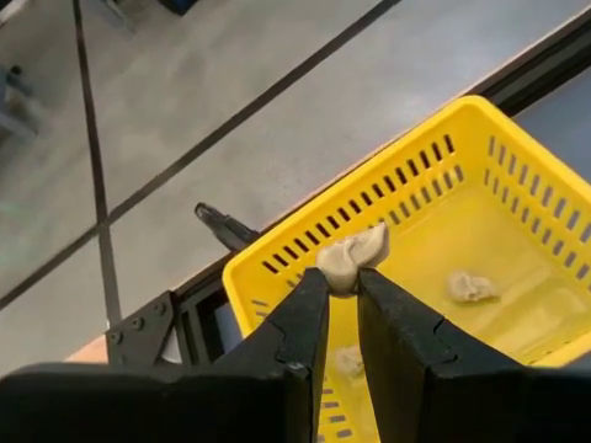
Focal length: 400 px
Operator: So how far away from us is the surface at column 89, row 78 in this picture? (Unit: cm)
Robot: 255.3 cm
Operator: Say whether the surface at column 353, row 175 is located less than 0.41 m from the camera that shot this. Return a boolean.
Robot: True
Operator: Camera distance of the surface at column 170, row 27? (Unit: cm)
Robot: 231.2 cm
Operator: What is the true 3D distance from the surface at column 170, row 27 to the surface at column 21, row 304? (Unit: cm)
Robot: 167.8 cm
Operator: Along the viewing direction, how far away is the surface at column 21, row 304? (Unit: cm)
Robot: 186.4 cm
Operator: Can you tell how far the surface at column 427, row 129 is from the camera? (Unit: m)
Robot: 0.186 m
